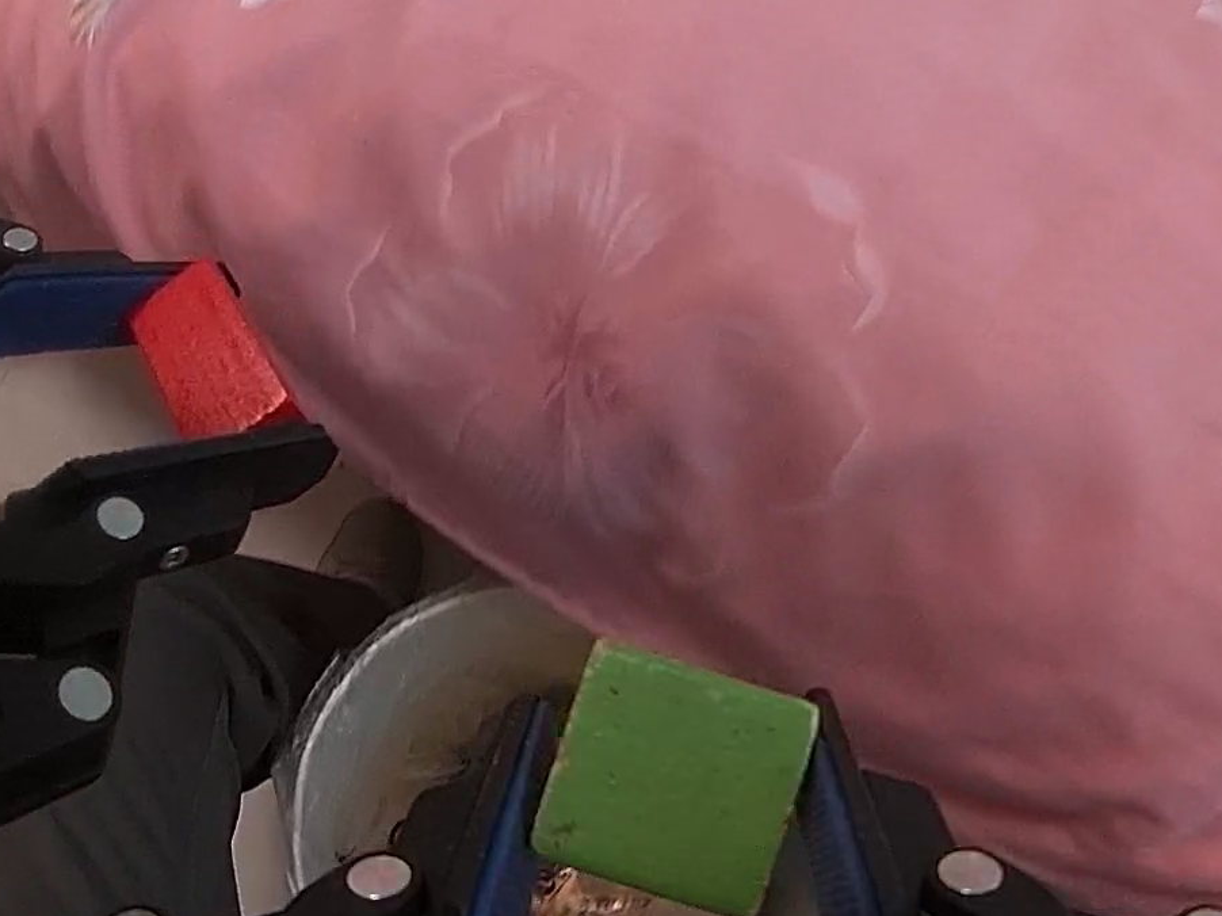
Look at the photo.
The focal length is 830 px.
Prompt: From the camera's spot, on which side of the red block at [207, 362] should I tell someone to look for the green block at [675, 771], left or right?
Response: Right.

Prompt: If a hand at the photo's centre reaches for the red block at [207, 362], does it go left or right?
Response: Left.

